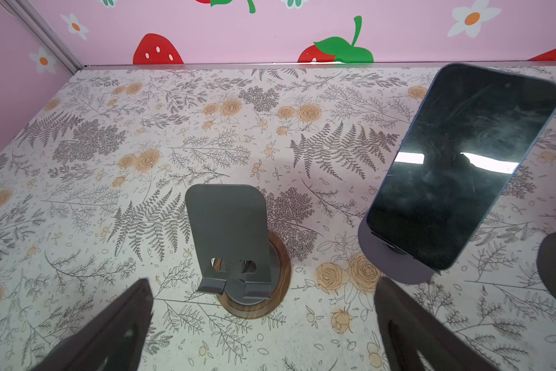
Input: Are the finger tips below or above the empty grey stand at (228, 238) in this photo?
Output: Below.
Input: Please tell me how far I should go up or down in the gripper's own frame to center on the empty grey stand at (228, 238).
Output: Down by 5.6 cm.
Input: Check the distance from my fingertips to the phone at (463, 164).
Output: About 18.1 cm.
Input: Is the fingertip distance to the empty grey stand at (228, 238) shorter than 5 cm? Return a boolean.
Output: False
